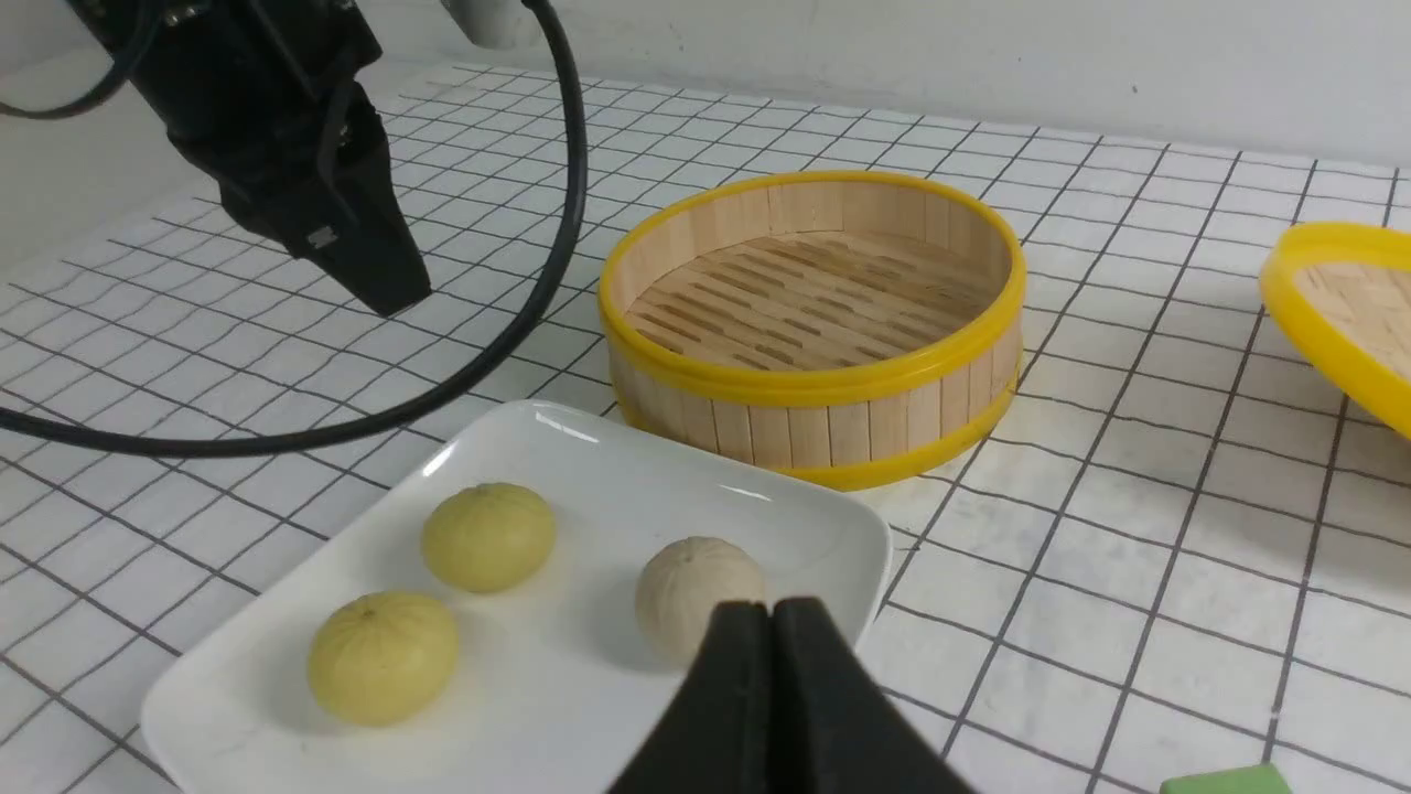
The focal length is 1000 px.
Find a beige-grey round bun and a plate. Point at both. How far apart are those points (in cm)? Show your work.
Beige-grey round bun: pixel (698, 575), depth ~ 37.9 cm
Plate: pixel (536, 726), depth ~ 38.1 cm
Gap across the image ~ 8.4 cm
Depth gap = 38.1 - 37.9 = 0.2 cm
Total distance = sqrt(gap across the image**2 + depth gap**2) = sqrt(8.4**2 + 0.2**2) = 8.4 cm
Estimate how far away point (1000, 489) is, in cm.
47.1
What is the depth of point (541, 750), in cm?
37.2
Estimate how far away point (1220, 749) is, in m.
0.349
